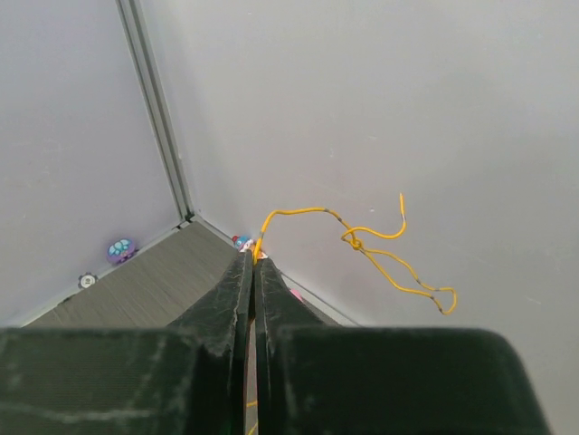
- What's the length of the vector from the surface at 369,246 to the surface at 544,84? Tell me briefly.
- The distance of the surface at 369,246 from the surface at 544,84 is about 28.9 cm.
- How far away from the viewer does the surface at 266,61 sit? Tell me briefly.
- Along the camera's viewing axis, the surface at 266,61 is 51.2 cm out.
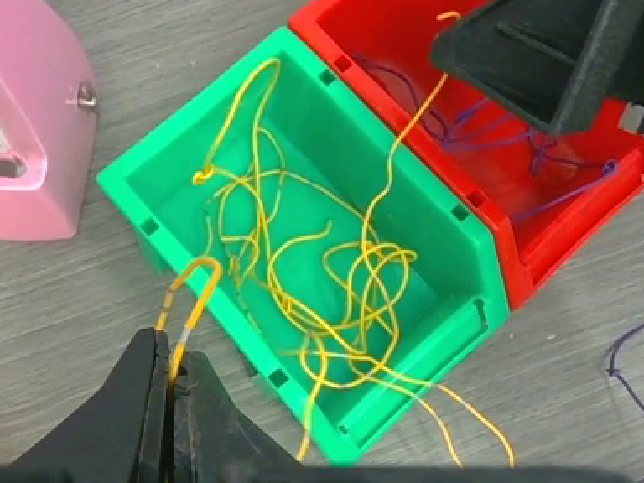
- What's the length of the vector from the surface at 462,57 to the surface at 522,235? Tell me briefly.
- The distance of the surface at 462,57 from the surface at 522,235 is about 14.0 cm.
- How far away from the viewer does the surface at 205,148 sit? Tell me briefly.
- Along the camera's viewing axis, the surface at 205,148 is 35.9 cm out.
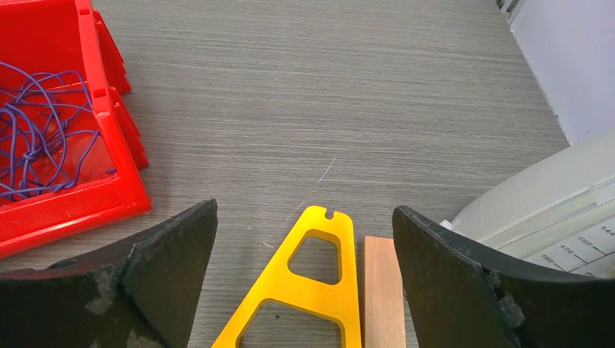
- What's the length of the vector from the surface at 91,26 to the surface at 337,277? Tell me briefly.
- The distance of the surface at 91,26 from the surface at 337,277 is about 24.7 cm.
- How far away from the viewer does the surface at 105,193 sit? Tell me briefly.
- Along the camera's viewing axis, the surface at 105,193 is 19.2 cm out.
